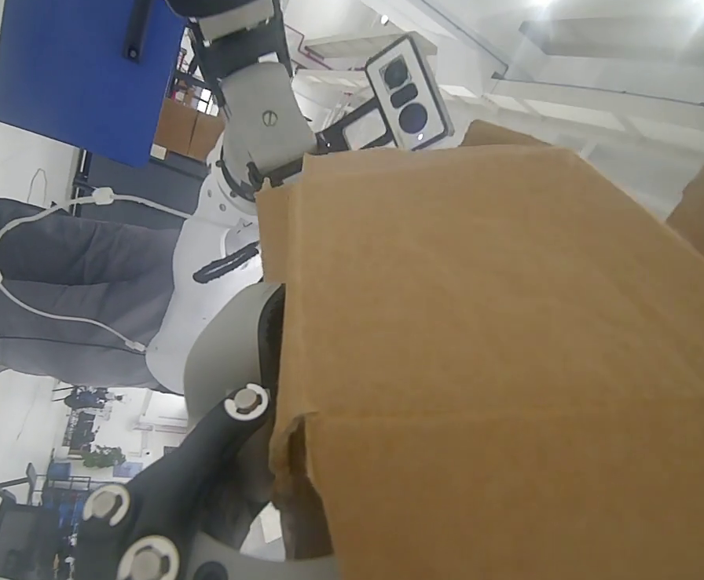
Q1. how far away is the surface at (528, 98) from the camera in this shot
(in inches)
A1. The image puts the surface at (528, 98) at a depth of 213.5 inches.

Q2. how far away is the carton located at (513, 377) from the camera in this shot
(in inches)
A2. The image puts the carton located at (513, 377) at a depth of 2.7 inches.

Q3. how far away is the surface at (49, 158) from the camera in this shot
(in inches)
A3. The image puts the surface at (49, 158) at a depth of 114.3 inches.

Q4. how far away is the surface at (284, 146) from the camera in this shot
(in inches)
A4. The image puts the surface at (284, 146) at a depth of 8.7 inches.

Q5. how far away is the surface at (76, 180) from the camera in this shot
(in inches)
A5. The image puts the surface at (76, 180) at a depth of 144.4 inches.

